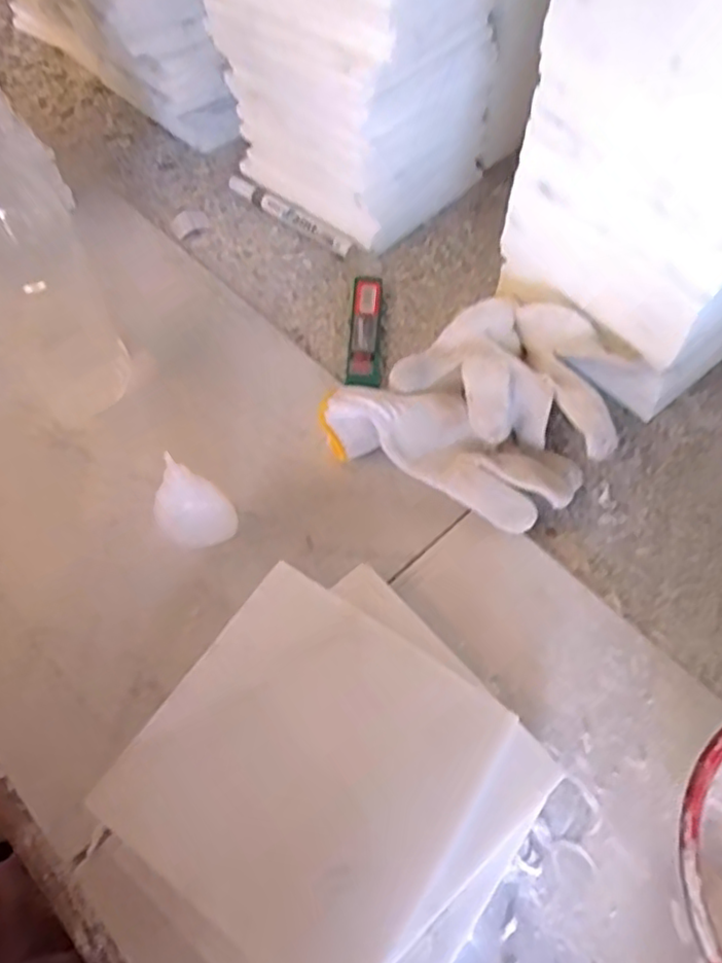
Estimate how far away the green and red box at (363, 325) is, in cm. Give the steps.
Opposite edges: (372, 277), (362, 385)
Physical size across the view ≈ 8.4 cm
Size in pixels = √((372 - 362)² + (385 - 277)²) = 108 px
Focal length ≈ 660 px
Depth = focal length · physical size / size in pixels = 660 · 8.4 / 108 = 51.3 cm
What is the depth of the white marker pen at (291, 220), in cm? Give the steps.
Opposite edges: (229, 178), (350, 251)
Physical size across the view ≈ 12.3 cm
Size in pixels = √((350 - 229)² + (251 - 178)²) = 141 px
Depth = focal length · physical size / size in pixels = 660 · 12.3 / 141 = 57.6 cm
